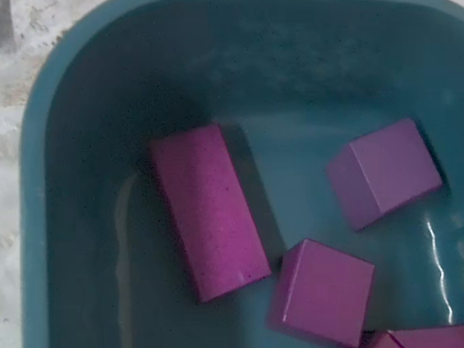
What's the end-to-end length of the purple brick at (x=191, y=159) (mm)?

58mm

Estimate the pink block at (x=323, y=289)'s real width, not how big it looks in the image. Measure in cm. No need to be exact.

3cm

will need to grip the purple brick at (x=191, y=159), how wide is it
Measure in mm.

27mm

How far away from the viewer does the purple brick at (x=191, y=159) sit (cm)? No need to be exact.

17cm

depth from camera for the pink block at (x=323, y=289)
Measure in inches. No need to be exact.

6in

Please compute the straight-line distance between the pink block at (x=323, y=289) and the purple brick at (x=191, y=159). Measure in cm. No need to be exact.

7cm

